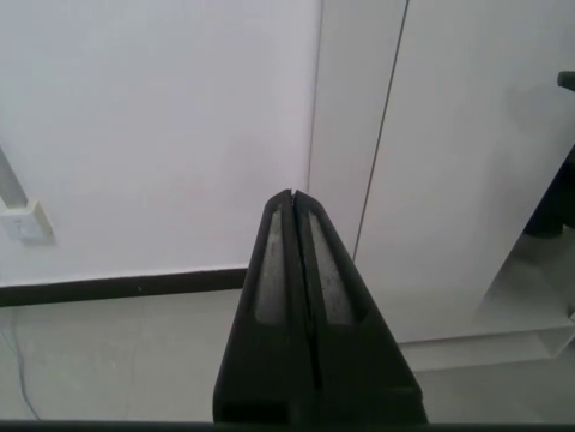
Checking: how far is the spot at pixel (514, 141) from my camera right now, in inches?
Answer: Approximately 15.6 inches
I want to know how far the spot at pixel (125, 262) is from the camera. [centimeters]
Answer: Approximately 68.2 centimeters
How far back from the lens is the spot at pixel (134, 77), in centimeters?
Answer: Approximately 50.0 centimeters
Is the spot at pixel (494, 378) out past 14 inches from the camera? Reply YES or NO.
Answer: YES
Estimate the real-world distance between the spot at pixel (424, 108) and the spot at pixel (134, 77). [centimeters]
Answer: Approximately 36.4 centimeters
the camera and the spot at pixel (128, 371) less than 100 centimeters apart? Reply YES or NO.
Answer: YES
